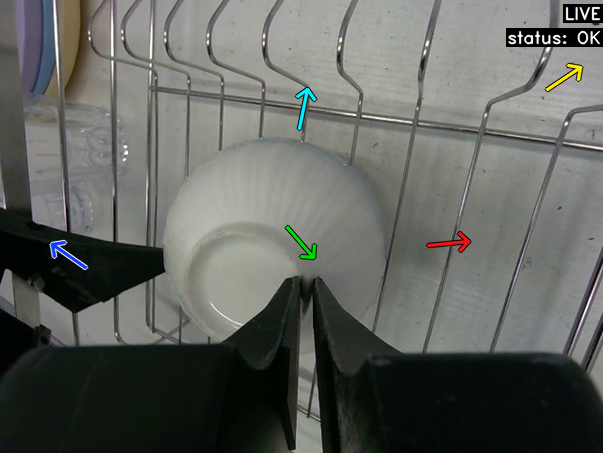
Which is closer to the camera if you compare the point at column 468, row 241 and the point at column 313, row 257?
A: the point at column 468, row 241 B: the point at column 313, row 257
B
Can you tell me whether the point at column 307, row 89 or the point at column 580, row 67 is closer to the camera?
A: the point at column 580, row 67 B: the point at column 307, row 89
A
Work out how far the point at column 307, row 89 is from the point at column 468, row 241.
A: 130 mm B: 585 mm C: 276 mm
A
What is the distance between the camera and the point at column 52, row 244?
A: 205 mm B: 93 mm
A
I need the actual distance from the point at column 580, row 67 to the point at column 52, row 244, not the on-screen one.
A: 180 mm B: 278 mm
B
